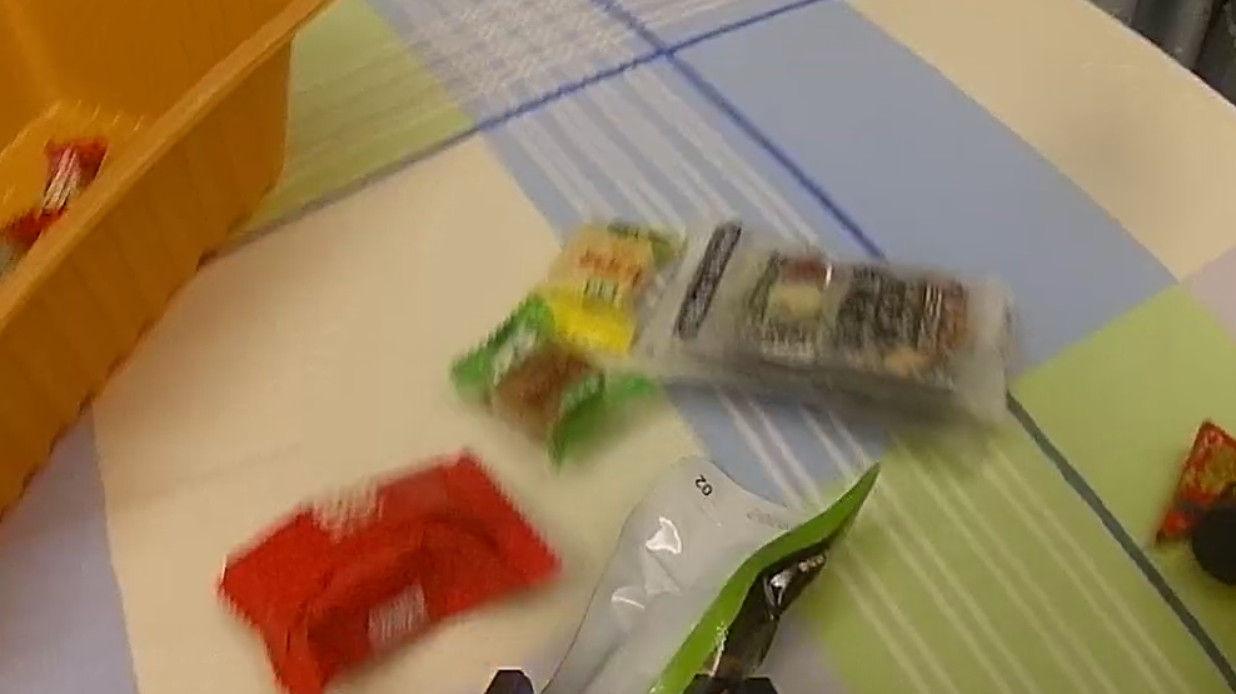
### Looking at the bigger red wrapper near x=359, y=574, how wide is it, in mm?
33mm

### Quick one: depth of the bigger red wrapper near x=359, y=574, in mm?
179mm

